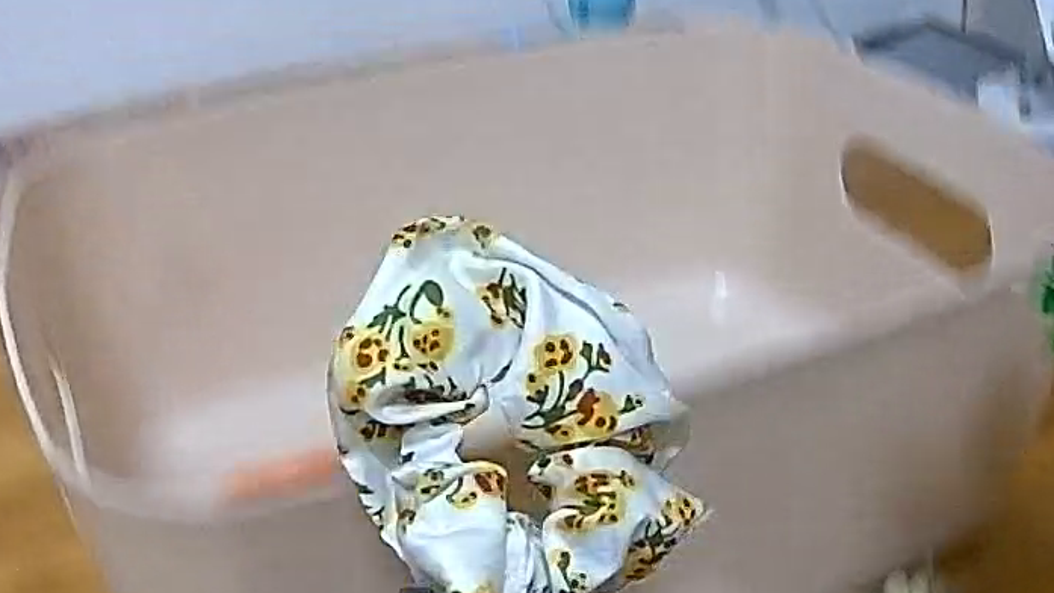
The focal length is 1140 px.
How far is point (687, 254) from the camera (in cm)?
45.9
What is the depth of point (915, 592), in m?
0.298
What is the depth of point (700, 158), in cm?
44.1
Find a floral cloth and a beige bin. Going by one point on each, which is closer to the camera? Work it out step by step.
Floral cloth: pixel (463, 325), depth ~ 15.7 cm
Beige bin: pixel (749, 182), depth ~ 44.2 cm
Comparison: 15.7 < 44.2
Answer: floral cloth
